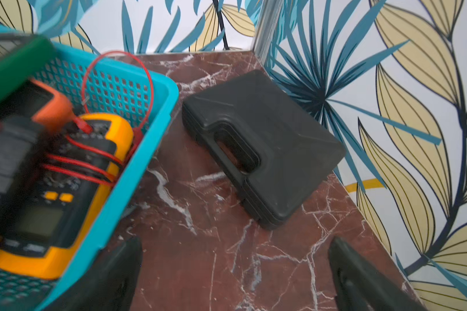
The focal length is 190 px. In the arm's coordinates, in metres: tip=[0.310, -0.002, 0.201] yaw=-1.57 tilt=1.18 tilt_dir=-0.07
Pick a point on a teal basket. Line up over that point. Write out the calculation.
Teal basket: at (118, 92)
Going straight down, the gripper lands at: (205, 286)
Error right in the image ≈ -0.157 m
Error up in the image ≈ 0.211 m
Image right, in the arm's axes = (cos(yaw), sin(yaw)) = (cos(-1.57), sin(-1.57)) = (0.001, -1.000)
Image up, in the arm's axes = (-sin(yaw), cos(yaw)) = (1.000, 0.001)
Move = error right * image right + error up * image up = -0.157 * (0.001, -1.000) + 0.211 * (1.000, 0.001) = (0.211, 0.157) m
Goal = tip + move = (0.310, -0.002) + (0.211, 0.157) = (0.521, 0.155) m
Distance to move = sqrt(0.211^2 + 0.157^2) = 0.263 m
Already lined up (within 0.02 m)? 0.263 >= 0.02, so no
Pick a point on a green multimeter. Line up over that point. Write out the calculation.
Green multimeter: at (1, 59)
Going straight down, the gripper lands at: (205, 286)
Error right in the image ≈ -0.235 m
Error up in the image ≈ 0.157 m
Image right, in the arm's axes = (cos(yaw), sin(yaw)) = (cos(-1.57), sin(-1.57)) = (0.001, -1.000)
Image up, in the arm's axes = (-sin(yaw), cos(yaw)) = (1.000, 0.001)
Move = error right * image right + error up * image up = -0.235 * (0.001, -1.000) + 0.157 * (1.000, 0.001) = (0.157, 0.235) m
Goal = tip + move = (0.310, -0.002) + (0.157, 0.235) = (0.467, 0.233) m
Distance to move = sqrt(0.157^2 + 0.235^2) = 0.283 m
Already lined up (within 0.02 m)? 0.283 >= 0.02, so no
